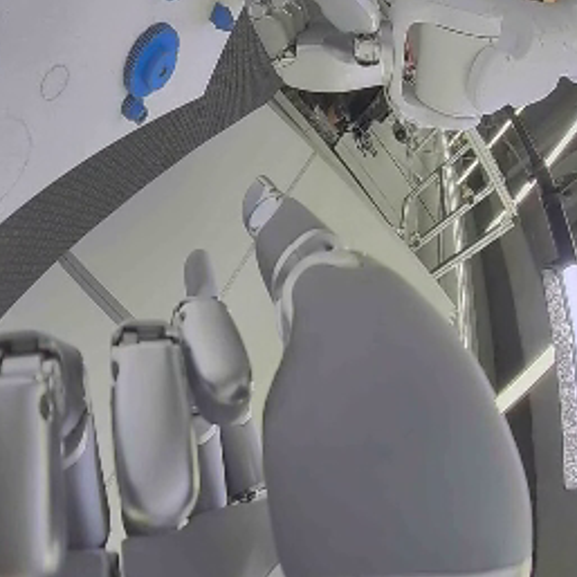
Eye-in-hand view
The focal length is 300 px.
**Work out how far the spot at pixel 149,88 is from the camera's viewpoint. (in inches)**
~9.7 inches

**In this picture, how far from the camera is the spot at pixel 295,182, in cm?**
~132.0 centimetres

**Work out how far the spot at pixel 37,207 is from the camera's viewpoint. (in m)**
~0.220 metres

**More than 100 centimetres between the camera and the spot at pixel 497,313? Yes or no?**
Yes

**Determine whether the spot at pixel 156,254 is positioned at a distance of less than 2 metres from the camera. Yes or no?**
Yes

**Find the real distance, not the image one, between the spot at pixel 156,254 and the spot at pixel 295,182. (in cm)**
~64.1 centimetres

